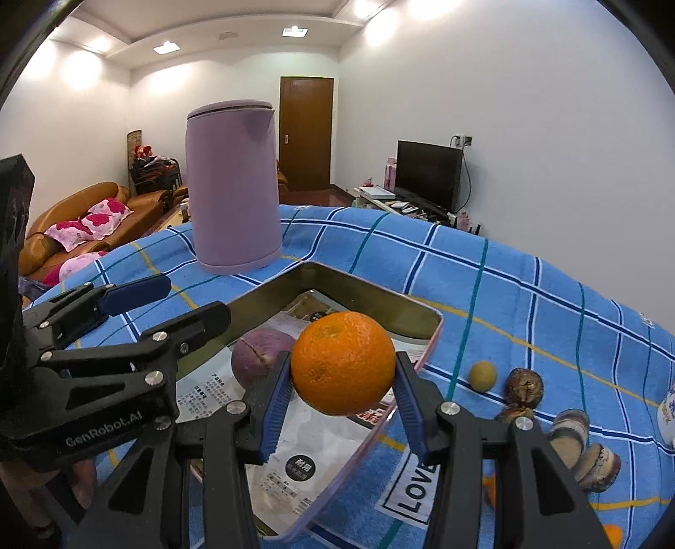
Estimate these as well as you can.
Q: Could you say which is larger in real life, the large orange near x=343, y=357 or the lilac tumbler? Return JSON.
A: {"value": "lilac tumbler"}
Q: Across the image, toward the large orange near x=343, y=357, which way does the blue checked cloth near x=511, y=311 need to go? Left or right? Return JSON.
A: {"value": "left"}
Q: Which way, up or down in the image, would the blue checked cloth near x=511, y=311 have to slide to end up at the lilac tumbler? Return JSON.
A: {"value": "up"}
Q: On screen, must the lilac tumbler move down or up to reach the large orange near x=343, y=357? Return JSON.
A: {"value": "down"}
Q: in this photo, which way does the large orange near x=343, y=357 have to slide to end up at the lilac tumbler: right or left? Return JSON.
A: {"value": "left"}
Q: To get to the lilac tumbler, which way along the depth axis does the large orange near x=343, y=357 move, closer to the camera or farther from it? Return JSON.
A: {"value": "farther"}
